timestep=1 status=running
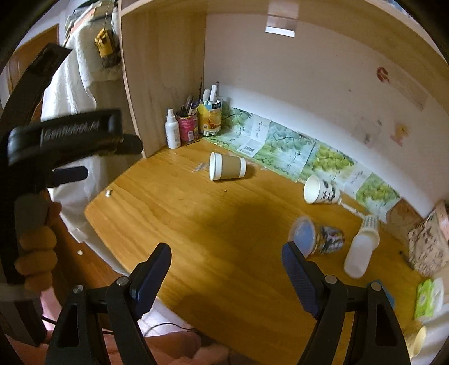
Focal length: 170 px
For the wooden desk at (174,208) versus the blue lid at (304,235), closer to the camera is the blue lid.
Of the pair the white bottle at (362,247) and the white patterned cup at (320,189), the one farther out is the white patterned cup.
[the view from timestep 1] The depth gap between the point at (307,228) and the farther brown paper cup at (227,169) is 0.113 m.
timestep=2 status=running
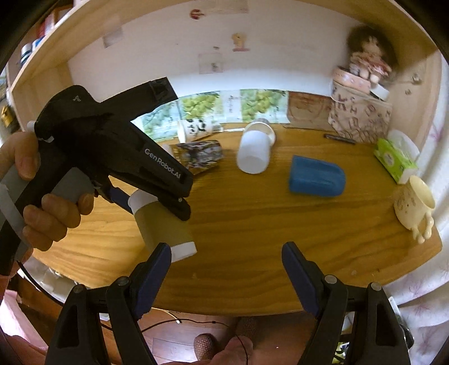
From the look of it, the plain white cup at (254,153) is 0.310 m from the camera.
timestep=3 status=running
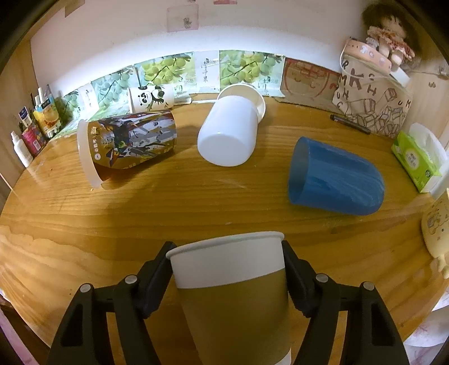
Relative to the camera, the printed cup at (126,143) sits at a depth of 0.152 m.
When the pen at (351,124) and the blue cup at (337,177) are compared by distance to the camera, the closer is the blue cup.
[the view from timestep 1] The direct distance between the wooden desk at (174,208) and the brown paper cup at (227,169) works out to 0.155 m.
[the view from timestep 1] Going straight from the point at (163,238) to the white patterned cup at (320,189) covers 0.377 m.
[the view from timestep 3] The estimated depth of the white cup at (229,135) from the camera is 0.159 m.
